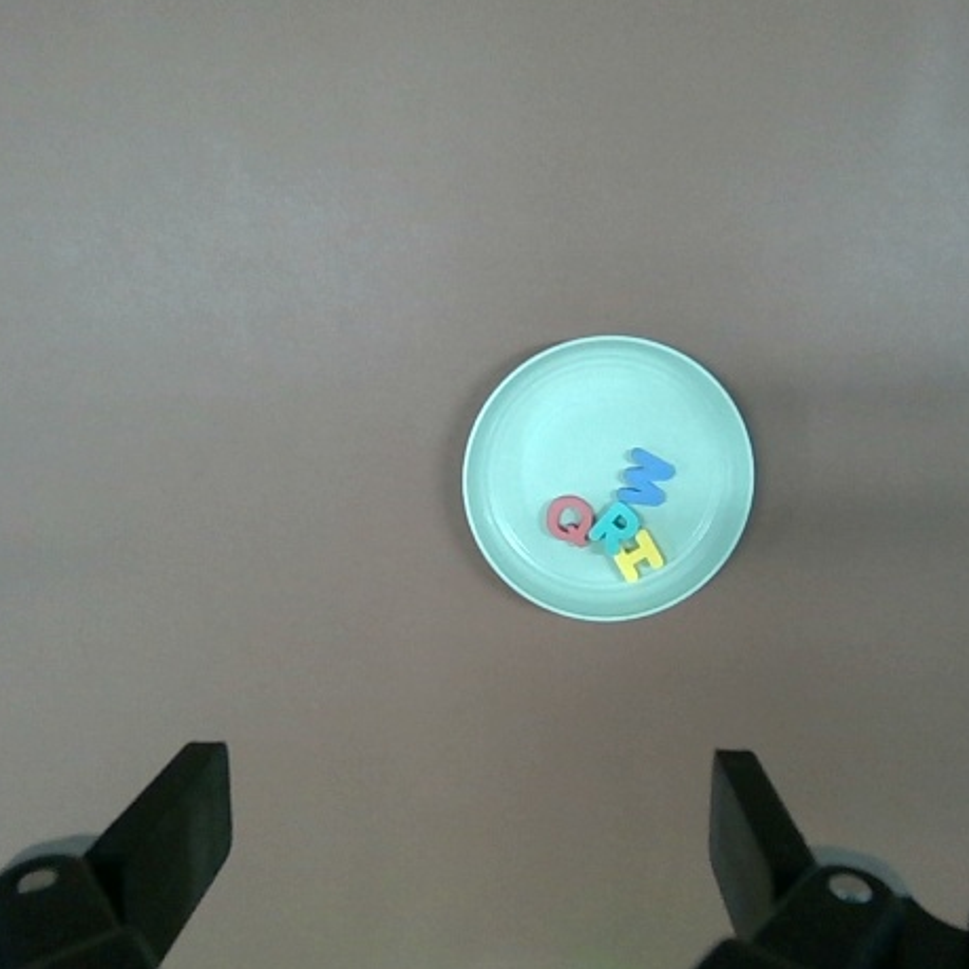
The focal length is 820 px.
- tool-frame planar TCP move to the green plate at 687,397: right: 12.2 centimetres, then up: 8.5 centimetres
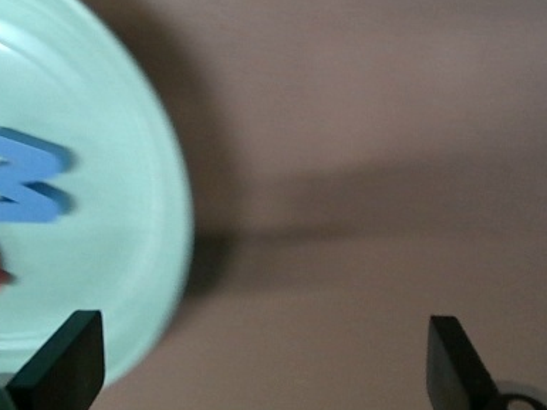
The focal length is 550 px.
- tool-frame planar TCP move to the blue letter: left: 9.7 centimetres, then up: 4.2 centimetres
